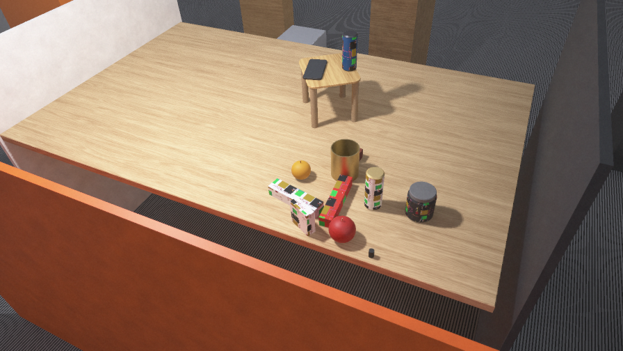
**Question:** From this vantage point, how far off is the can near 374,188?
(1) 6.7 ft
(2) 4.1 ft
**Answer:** 2

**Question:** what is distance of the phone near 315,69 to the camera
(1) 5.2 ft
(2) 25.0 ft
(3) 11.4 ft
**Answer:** 1

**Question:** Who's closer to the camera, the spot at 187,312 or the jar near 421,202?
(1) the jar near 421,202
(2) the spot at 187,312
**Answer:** 2

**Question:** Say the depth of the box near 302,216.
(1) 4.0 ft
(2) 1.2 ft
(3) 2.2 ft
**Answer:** 1

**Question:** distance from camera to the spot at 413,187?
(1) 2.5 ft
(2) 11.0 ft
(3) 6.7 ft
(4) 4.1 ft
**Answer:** 4

